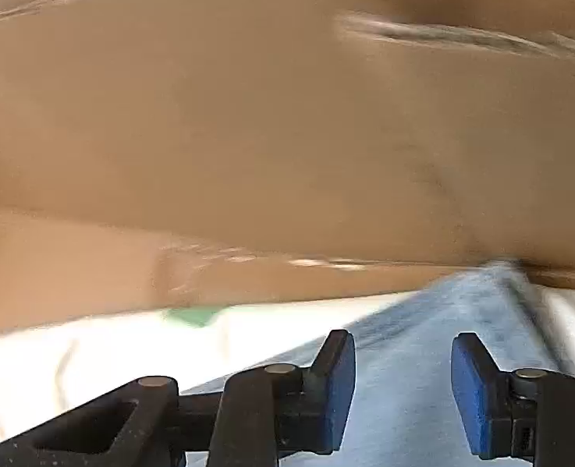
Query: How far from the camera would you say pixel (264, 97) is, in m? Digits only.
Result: 0.215
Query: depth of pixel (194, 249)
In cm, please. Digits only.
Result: 40.6
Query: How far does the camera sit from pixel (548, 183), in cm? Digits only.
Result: 19.0
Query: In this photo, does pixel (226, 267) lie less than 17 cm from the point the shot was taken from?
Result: no
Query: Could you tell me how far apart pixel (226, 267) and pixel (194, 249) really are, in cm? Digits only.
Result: 3.3
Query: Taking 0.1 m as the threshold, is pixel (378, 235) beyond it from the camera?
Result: yes
